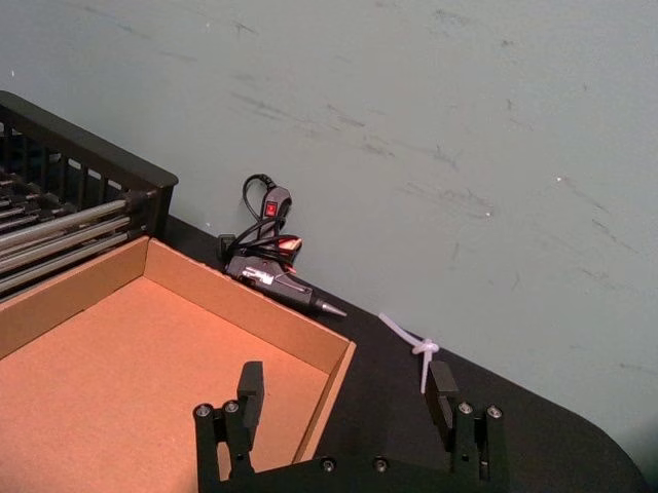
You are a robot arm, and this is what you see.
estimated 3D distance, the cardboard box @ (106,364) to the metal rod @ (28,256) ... 8 centimeters
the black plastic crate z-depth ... 42 centimeters
